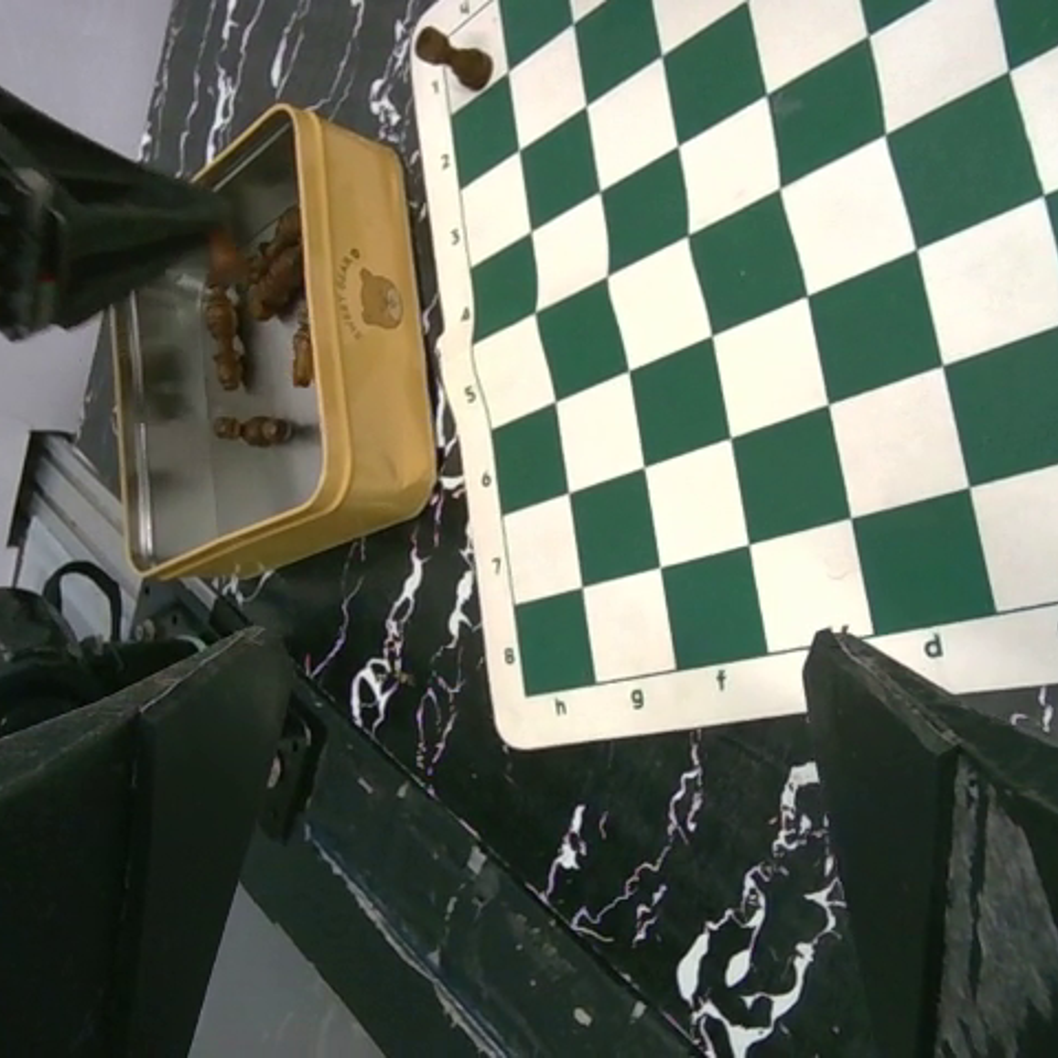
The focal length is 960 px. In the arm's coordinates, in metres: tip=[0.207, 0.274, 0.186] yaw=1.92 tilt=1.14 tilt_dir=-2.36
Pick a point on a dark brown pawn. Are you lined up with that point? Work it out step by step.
Dark brown pawn: pixel (468, 65)
Going straight down, the gripper lands at: (946, 639)
Gap right in the picture ≈ -0.183 m
Gap up in the picture ≈ 0.242 m
Picture right, in the arm's axes = (cos(yaw), sin(yaw)) = (cos(1.92), sin(1.92)) = (-0.342, 0.940)
Picture up, in the arm's axes = (-sin(yaw), cos(yaw)) = (-0.940, -0.342)
Move = gap right * picture right + gap up * picture up = -0.183 * (-0.342, 0.940) + 0.242 * (-0.940, -0.342) = (-0.165, -0.255) m
Goal = tip + move = (0.207, 0.274) + (-0.165, -0.255) = (0.042, 0.019) m
Distance to move = sqrt((-0.165)^2 + (-0.255)^2) = 0.304 m
Lined up (within 0.02 m)? 0.304 >= 0.02, so no
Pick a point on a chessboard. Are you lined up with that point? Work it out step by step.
Chessboard: pixel (981, 342)
Going straight down, the gripper lands at: (946, 639)
Gap right in the picture ≈ 0.015 m
Gap up in the picture ≈ 0.084 m
Picture right, in the arm's axes = (cos(yaw), sin(yaw)) = (cos(1.92), sin(1.92)) = (-0.342, 0.940)
Picture up, in the arm's axes = (-sin(yaw), cos(yaw)) = (-0.940, -0.342)
Move = gap right * picture right + gap up * picture up = 0.015 * (-0.342, 0.940) + 0.084 * (-0.940, -0.342) = (-0.084, -0.015) m
Goal = tip + move = (0.207, 0.274) + (-0.084, -0.015) = (0.123, 0.259) m
Distance to move = sqrt((-0.084)^2 + (-0.015)^2) = 0.085 m
Lined up (within 0.02 m)? 0.085 >= 0.02, so no
